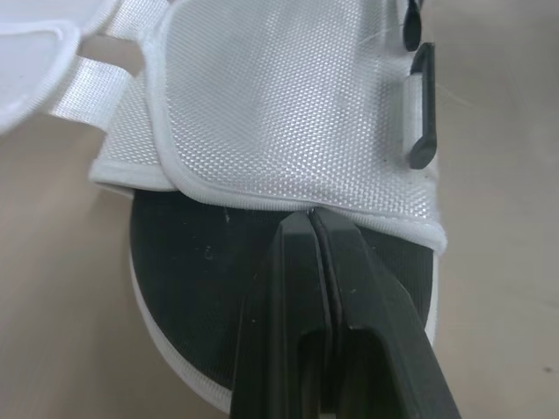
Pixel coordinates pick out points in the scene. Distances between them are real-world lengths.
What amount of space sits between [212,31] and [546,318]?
0.455 ft

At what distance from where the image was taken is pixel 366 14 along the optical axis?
12.4 centimetres

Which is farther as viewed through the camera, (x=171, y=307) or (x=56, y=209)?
(x=56, y=209)

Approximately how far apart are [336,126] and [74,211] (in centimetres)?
10.1

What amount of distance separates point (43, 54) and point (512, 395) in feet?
0.579

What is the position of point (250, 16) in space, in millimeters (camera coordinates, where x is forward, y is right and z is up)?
(125, -10, 71)

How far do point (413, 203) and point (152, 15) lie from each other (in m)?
0.117

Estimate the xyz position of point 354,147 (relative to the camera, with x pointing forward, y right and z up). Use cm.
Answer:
(10.3, 2.2, 1.9)

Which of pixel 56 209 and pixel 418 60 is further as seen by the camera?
pixel 56 209

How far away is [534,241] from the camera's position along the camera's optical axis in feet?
0.341

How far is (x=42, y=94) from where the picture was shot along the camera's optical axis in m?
0.115

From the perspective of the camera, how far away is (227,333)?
8.7 centimetres

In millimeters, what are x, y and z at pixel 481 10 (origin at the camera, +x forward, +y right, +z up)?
(191, 113, 112)

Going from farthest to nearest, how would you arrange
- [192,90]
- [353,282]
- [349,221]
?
[192,90] > [349,221] > [353,282]

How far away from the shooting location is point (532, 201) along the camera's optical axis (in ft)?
0.363

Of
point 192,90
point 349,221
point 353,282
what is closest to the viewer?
point 353,282

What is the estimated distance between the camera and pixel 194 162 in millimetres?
104

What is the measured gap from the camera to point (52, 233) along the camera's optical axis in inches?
4.90

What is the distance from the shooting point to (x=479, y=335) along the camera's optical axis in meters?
0.091

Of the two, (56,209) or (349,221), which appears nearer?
(349,221)

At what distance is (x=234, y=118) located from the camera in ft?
0.357
